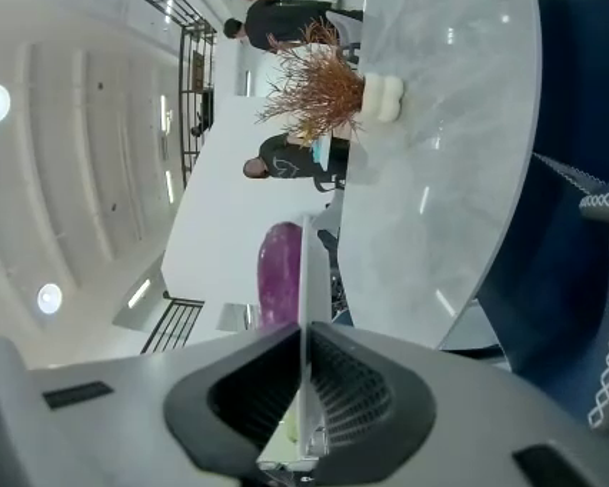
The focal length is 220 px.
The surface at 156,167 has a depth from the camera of 6440 mm.
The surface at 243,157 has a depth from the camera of 3033 mm.
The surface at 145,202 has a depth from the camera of 6223 mm.
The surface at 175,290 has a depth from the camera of 4259 mm.
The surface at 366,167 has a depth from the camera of 571 mm.
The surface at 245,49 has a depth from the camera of 3762 mm.
